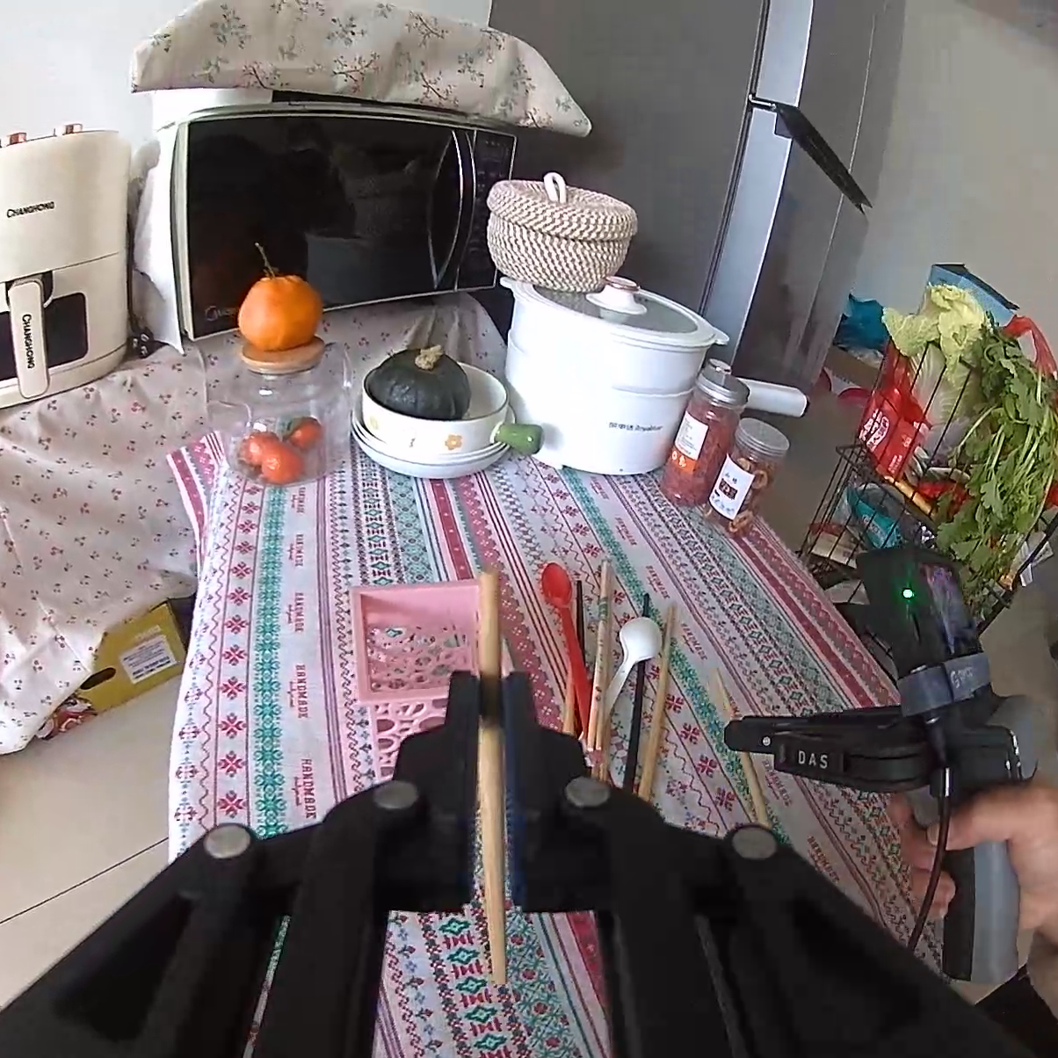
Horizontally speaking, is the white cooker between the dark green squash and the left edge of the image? no
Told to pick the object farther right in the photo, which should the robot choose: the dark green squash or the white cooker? the white cooker
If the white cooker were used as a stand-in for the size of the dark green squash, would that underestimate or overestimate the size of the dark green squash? overestimate
